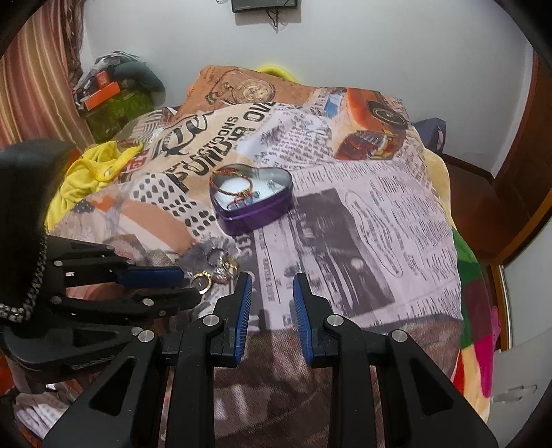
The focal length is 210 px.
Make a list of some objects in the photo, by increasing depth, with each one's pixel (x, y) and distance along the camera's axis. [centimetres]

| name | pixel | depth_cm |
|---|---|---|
| colorful patchwork blanket | [373, 234] | 21.2 |
| purple heart-shaped tin | [271, 197] | 21.8 |
| yellow cloth | [438, 173] | 35.8 |
| dark blue bag | [432, 131] | 92.7 |

